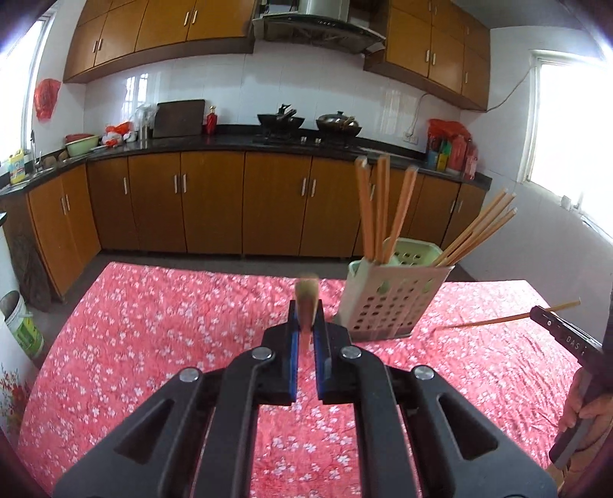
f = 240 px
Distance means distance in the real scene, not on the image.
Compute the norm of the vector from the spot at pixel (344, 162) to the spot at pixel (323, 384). 137 cm
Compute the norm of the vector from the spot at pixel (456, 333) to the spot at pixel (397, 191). 126 cm
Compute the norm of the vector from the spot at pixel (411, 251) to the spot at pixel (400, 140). 191 cm
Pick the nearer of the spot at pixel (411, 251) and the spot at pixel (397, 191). the spot at pixel (411, 251)
